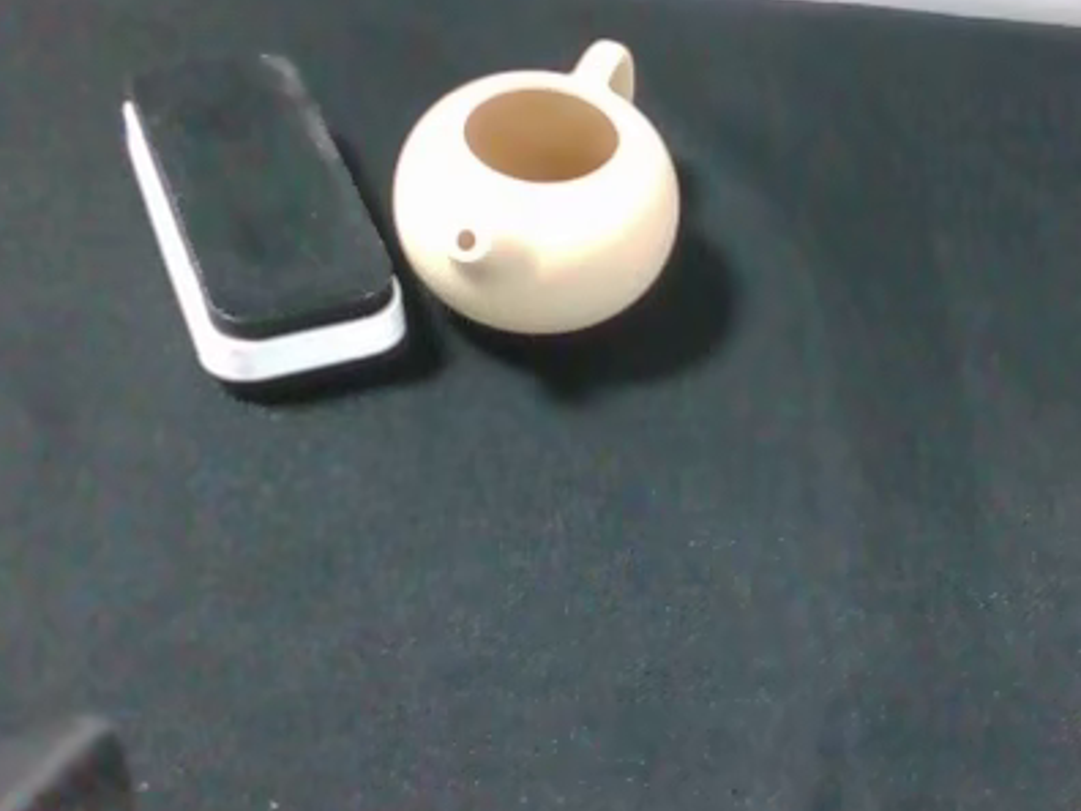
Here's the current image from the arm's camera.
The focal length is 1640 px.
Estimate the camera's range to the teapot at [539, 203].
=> In this image, the depth of the teapot at [539, 203] is roughly 46.6 cm.
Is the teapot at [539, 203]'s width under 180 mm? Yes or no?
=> Yes.
